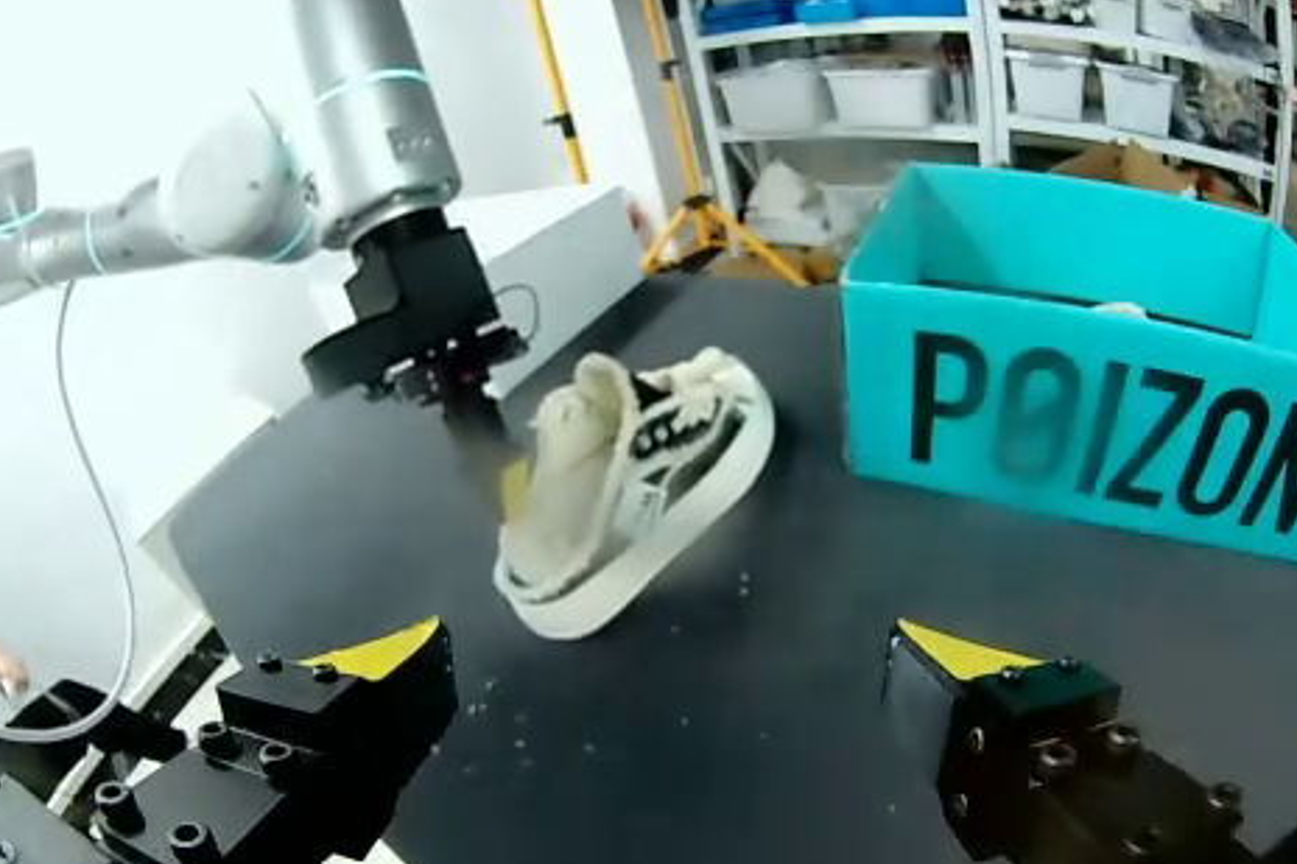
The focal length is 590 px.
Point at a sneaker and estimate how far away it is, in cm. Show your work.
Pixel: (644, 457)
Edges: (546, 400), (684, 547)
Span in the image = sqrt((684 - 546)^2 + (547 - 400)^2) = 202 px
Real span ≈ 13.7 cm
Depth = focal length * real span / span in the image = 590 * 13.7 / 202 = 40.0 cm
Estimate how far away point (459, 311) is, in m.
0.308
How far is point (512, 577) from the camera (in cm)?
35.2
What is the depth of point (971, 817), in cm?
6.6
